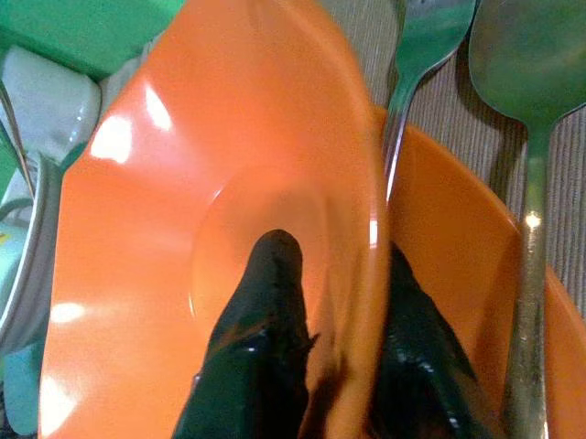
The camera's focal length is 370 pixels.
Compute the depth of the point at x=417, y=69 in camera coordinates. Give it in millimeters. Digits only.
122
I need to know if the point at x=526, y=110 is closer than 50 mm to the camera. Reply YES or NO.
NO
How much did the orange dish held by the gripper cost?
Can't tell from the photo
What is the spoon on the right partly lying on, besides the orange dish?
A greyish-brown mat or cloth-like surface
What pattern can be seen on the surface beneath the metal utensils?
Thin parallel lines
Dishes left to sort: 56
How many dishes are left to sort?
There are 56 dishes left to sort.
